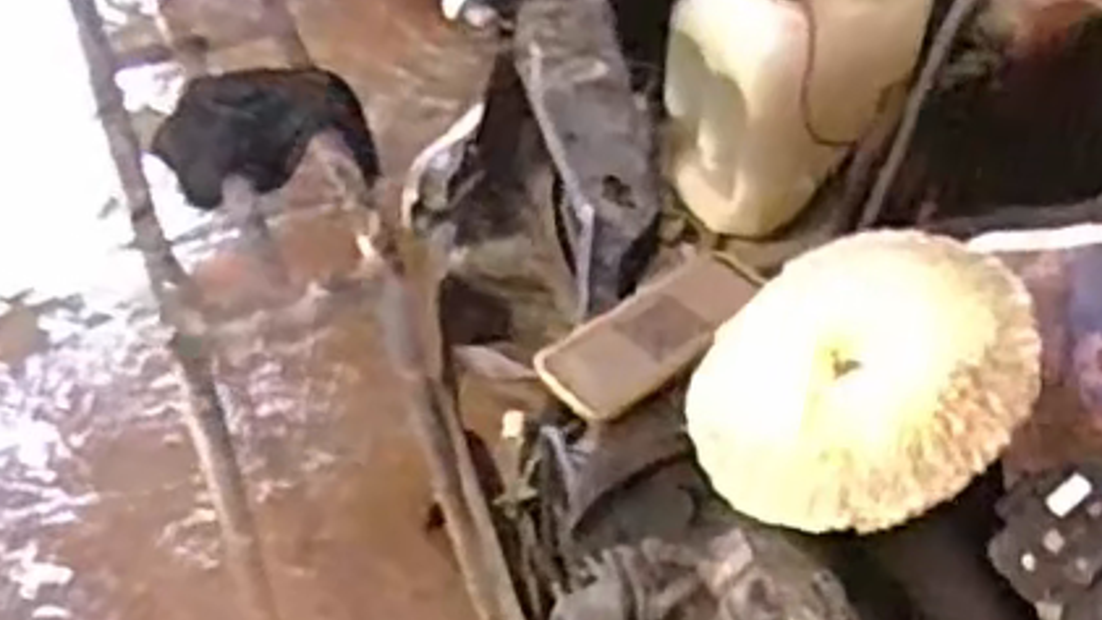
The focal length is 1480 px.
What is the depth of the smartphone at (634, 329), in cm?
106.6
